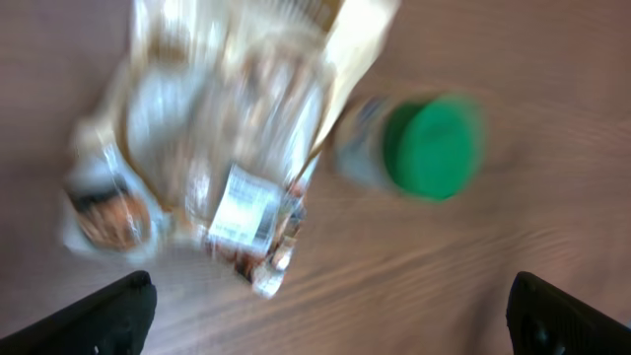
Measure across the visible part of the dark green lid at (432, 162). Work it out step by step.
Actual size ~ 6.0 cm
Edges: (432, 100), (432, 198)
Apparent size = 198 - 100 = 98 px
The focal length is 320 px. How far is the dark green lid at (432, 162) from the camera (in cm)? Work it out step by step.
Depth = focal length * actual size / apparent size = 320 * 6.0 / 98 = 19.6 cm
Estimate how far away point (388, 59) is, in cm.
26.6
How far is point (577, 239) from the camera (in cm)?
49.9
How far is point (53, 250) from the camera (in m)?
0.18
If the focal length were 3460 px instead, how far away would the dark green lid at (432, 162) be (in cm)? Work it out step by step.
Depth = focal length * actual size / apparent size = 3460 * 6.0 / 98 = 211.8 cm
